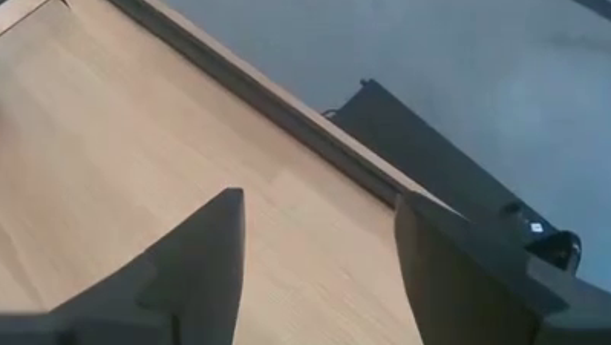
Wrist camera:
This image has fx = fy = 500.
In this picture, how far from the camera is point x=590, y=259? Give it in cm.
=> The camera is 138.5 centimeters from point x=590, y=259.
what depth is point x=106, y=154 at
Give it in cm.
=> 33.9 centimeters.
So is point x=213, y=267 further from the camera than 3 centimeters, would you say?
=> yes
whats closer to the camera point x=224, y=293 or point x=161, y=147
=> Point x=224, y=293, by the look of it.
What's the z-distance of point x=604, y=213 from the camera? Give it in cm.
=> Around 142.9 centimeters.
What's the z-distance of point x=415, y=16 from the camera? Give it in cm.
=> 161.1 centimeters.
